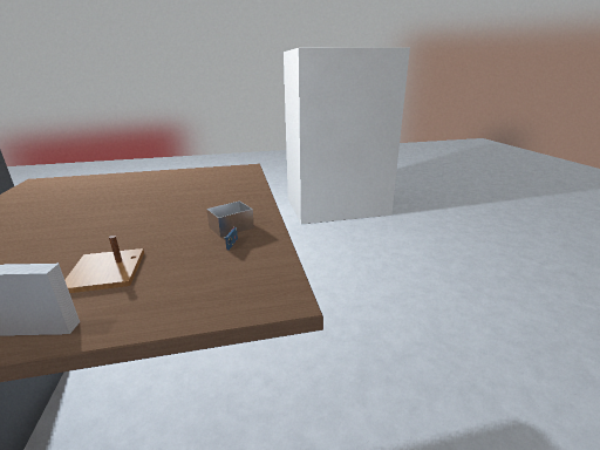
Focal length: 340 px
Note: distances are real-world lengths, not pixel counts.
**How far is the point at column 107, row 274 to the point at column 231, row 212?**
30.5 cm

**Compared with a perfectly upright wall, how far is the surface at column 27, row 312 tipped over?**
0°

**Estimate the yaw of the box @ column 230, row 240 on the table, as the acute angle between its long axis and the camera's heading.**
10°

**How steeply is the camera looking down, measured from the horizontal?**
25°

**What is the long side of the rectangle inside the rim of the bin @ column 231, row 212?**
8.1 cm

